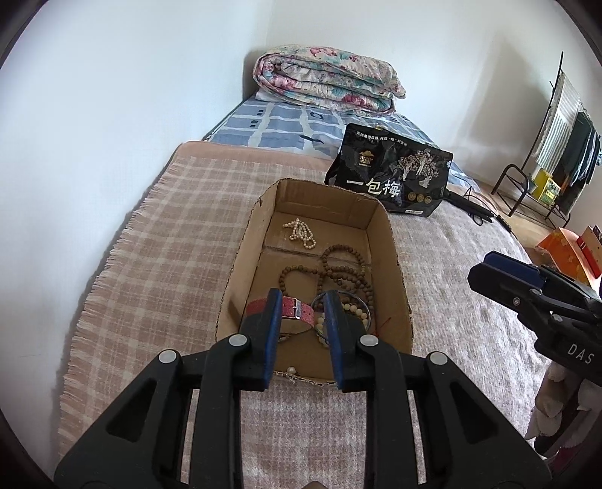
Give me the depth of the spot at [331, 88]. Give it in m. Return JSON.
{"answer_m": 0.934}

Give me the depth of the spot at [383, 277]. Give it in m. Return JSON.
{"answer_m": 0.275}

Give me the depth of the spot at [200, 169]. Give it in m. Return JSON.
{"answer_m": 0.430}

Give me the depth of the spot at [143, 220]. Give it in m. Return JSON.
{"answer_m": 0.305}

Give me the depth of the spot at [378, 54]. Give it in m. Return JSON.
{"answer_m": 1.108}

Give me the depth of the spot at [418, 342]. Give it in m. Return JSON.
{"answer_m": 0.245}

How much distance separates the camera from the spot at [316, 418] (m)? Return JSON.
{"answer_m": 0.176}

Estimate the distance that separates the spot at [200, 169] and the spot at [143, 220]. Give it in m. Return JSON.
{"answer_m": 0.174}

